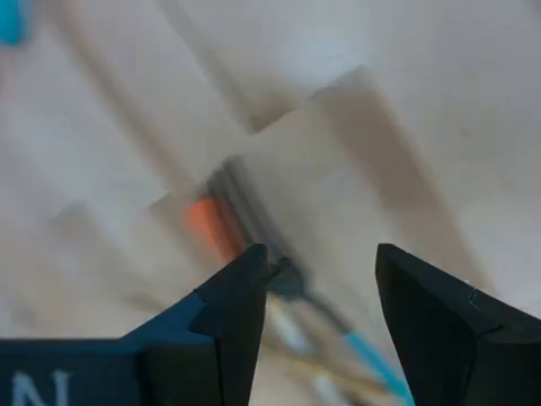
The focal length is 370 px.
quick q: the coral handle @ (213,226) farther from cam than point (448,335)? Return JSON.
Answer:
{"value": true}
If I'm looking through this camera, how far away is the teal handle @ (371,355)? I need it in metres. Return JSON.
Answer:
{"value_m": 0.156}
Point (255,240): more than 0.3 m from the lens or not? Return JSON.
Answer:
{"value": false}
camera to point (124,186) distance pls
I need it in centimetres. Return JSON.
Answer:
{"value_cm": 16.3}
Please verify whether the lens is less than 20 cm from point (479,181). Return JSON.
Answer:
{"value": true}
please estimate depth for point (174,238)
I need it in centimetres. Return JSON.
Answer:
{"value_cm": 16.5}
